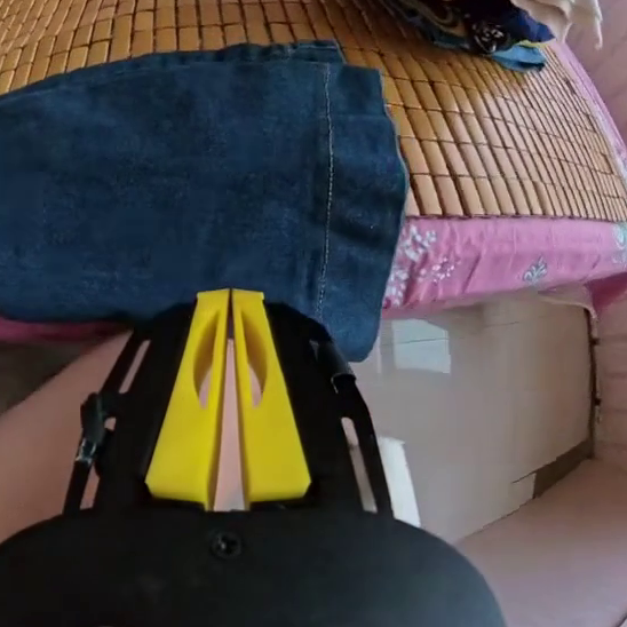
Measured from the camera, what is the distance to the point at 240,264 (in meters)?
0.222

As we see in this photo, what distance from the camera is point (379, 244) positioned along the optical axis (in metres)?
0.248

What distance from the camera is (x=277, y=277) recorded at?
0.231 meters

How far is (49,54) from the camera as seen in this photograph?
19.2 cm

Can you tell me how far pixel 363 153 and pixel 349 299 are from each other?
0.113 metres

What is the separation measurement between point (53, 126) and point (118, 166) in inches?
3.17

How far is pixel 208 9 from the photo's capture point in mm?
243

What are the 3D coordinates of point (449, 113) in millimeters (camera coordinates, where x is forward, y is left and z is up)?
(297, -158, 205)

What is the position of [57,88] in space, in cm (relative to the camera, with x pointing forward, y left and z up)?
(17.8, 21.7, 20.5)

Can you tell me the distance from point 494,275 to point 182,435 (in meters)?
0.342

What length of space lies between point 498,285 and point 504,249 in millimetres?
44

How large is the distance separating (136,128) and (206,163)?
6.6 cm

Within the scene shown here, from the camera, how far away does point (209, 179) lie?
0.689 ft

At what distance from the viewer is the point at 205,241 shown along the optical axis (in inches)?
8.41

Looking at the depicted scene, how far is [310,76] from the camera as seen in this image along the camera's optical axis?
0.231 meters

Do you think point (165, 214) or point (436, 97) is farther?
point (436, 97)

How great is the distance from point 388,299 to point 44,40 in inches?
19.09

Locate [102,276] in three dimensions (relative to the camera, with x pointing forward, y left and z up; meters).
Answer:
(0.196, 0.152, 0.026)

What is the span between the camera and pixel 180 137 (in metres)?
0.203

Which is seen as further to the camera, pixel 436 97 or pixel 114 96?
pixel 436 97

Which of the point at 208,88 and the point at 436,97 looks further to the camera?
the point at 436,97
